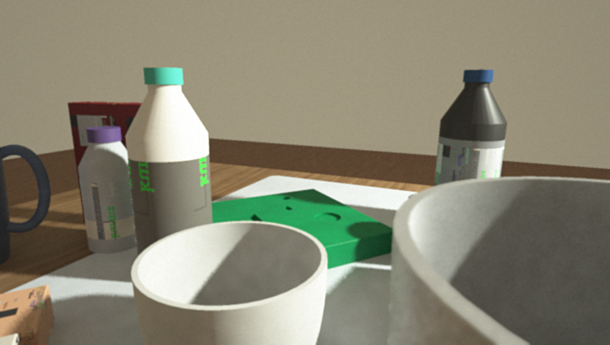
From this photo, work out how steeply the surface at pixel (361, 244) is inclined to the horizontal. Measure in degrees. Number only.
90

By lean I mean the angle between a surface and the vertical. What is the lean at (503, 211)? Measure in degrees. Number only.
1

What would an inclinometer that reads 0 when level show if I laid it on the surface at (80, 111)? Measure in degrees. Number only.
90

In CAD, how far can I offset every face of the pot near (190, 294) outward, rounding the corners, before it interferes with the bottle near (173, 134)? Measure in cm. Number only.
5

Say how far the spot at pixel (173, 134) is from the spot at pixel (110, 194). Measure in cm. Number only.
12

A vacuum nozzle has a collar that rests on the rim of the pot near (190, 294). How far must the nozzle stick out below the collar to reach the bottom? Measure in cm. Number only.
6

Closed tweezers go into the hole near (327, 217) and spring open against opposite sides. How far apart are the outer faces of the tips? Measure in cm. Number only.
3

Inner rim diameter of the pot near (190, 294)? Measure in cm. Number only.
10

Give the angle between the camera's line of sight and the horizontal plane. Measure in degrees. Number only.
13

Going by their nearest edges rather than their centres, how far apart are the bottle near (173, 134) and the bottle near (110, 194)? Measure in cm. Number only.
4

